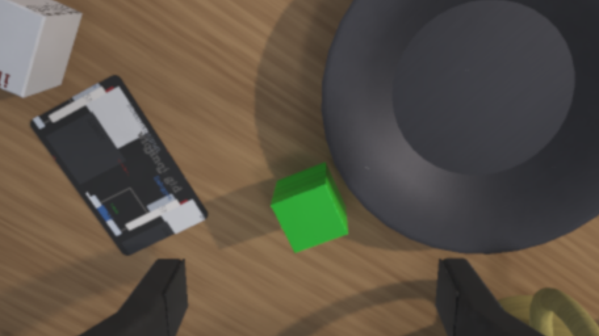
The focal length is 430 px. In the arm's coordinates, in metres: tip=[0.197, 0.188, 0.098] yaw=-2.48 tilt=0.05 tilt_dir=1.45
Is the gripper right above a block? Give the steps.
Block: at (310, 208)
Where the gripper would land: (316, 198)
Offset right in the image ~ -0.003 m
Offset up in the image ~ -0.004 m
Image right, in the arm's axes = (cos(yaw), sin(yaw)) = (cos(-2.48), sin(-2.48)) = (-0.789, -0.614)
Image up, in the arm's axes = (-sin(yaw), cos(yaw)) = (0.614, -0.789)
Move = offset right * image right + offset up * image up = -0.003 * (-0.789, -0.614) + (-0.004) * (0.614, -0.789) = (0.000, 0.005) m
Target = tip + move = (0.197, 0.188) + (0.000, 0.005) = (0.197, 0.193) m
Length of the move = sqrt(0.000**2 + 0.005**2) = 0.005 m
Lined up (within 0.02 m)? 0.005 < 0.02, so yes
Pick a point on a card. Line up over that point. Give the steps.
Card: at (120, 166)
Where the gripper would land: (316, 198)
Offset right in the image ~ -0.100 m
Offset up in the image ~ 0.003 m
Image right, in the arm's axes = (cos(yaw), sin(yaw)) = (cos(-2.48), sin(-2.48)) = (-0.789, -0.614)
Image up, in the arm's axes = (-sin(yaw), cos(yaw)) = (0.614, -0.789)
Move = offset right * image right + offset up * image up = -0.100 * (-0.789, -0.614) + 0.003 * (0.614, -0.789) = (0.081, 0.059) m
Target = tip + move = (0.197, 0.188) + (0.081, 0.059) = (0.278, 0.247) m
Length of the move = sqrt(0.081**2 + 0.059**2) = 0.100 m
Lined up before the move (within 0.02 m)? 0.100 >= 0.02, so no
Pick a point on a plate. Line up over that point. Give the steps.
Plate: at (499, 83)
Where the gripper would land: (316, 198)
Offset right in the image ~ 0.084 m
Offset up in the image ~ 0.049 m
Image right, in the arm's axes = (cos(yaw), sin(yaw)) = (cos(-2.48), sin(-2.48)) = (-0.789, -0.614)
Image up, in the arm's axes = (-sin(yaw), cos(yaw)) = (0.614, -0.789)
Move = offset right * image right + offset up * image up = 0.084 * (-0.789, -0.614) + 0.049 * (0.614, -0.789) = (-0.036, -0.090) m
Target = tip + move = (0.197, 0.188) + (-0.036, -0.090) = (0.161, 0.098) m
Length of the move = sqrt((-0.036)**2 + (-0.090)**2) = 0.097 m
Lined up before the move (within 0.02 m)? 0.097 >= 0.02, so no
